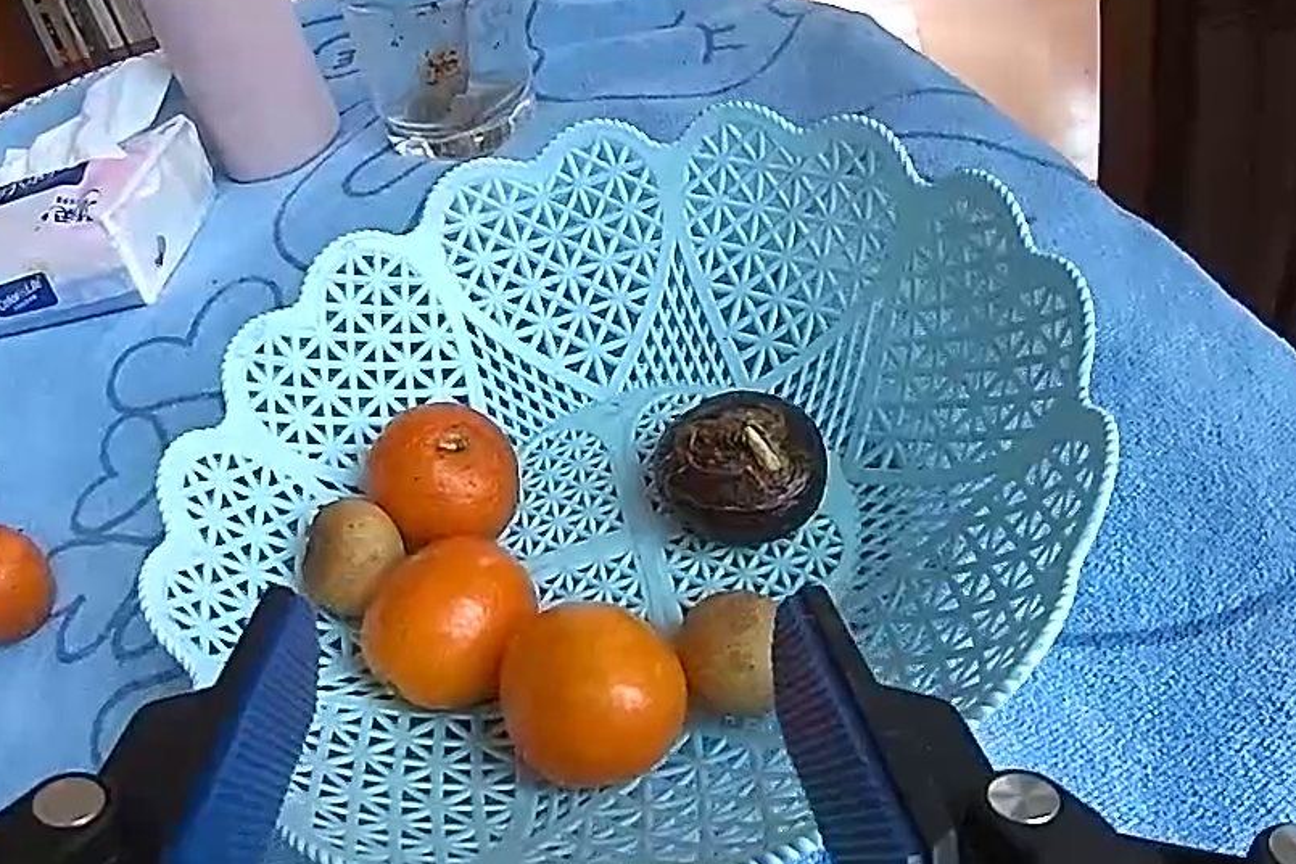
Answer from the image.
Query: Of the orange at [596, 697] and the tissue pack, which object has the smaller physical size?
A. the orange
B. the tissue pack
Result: A
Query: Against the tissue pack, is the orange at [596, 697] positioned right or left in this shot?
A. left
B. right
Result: B
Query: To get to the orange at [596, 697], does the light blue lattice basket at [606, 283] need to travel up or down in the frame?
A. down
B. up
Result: A
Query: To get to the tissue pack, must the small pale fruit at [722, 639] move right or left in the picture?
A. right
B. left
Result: B
